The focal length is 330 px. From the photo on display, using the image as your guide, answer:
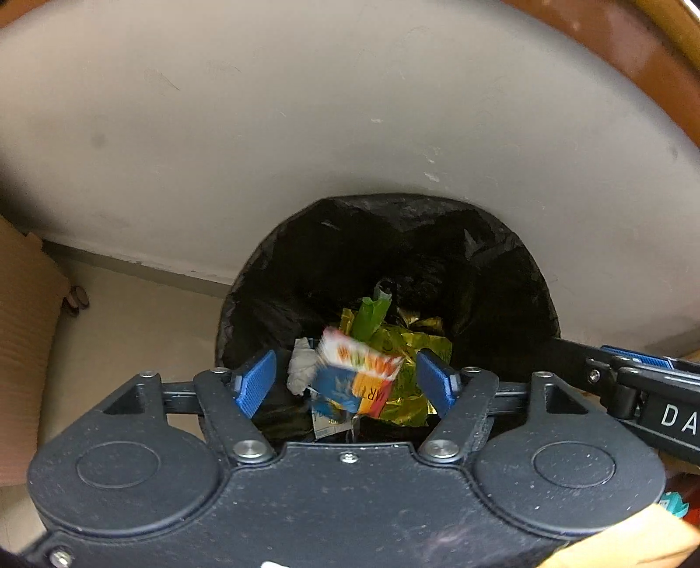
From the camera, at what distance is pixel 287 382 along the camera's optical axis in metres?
0.325

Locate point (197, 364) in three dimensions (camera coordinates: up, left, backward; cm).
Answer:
(-16.7, 28.2, -55.2)

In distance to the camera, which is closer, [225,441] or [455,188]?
[225,441]

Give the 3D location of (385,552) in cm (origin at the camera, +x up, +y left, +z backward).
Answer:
(-4.1, -0.6, -3.5)

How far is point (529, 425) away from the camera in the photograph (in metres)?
0.062

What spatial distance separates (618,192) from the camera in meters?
0.210

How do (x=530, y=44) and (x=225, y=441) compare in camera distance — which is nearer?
(x=225, y=441)

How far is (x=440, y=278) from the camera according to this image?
33.7cm

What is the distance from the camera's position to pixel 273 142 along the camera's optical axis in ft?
0.811

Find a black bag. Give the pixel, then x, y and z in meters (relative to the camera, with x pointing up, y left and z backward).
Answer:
(306, 261), at (0.012, 0.036, -0.281)

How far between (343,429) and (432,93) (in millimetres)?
341

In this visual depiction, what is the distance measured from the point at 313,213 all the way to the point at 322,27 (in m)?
0.140

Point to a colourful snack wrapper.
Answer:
[357, 372]

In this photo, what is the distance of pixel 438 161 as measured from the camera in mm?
241

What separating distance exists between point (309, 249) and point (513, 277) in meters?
0.195

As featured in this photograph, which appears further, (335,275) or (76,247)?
(76,247)

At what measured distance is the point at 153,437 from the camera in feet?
0.181

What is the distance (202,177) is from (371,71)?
20.6 centimetres

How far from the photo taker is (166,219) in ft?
1.273
